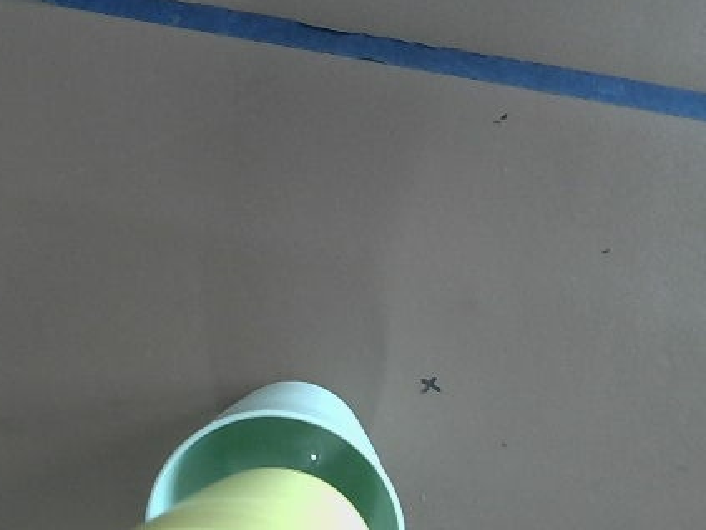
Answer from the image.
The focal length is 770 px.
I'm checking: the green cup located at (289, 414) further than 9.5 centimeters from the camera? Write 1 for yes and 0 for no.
1
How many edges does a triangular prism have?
A triangular prism has nine edges.
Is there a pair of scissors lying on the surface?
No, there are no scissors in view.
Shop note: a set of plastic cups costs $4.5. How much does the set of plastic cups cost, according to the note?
The set of plastic cups costs $4.5.
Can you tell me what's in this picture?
A pale green cup with a rounded yellow object in front of its opening sits on a plain brownish-grey surface marked with a strip of blue tape and a few small dark marks.
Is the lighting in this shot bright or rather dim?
The lighting is rather dim, leaving the surface looking dull.
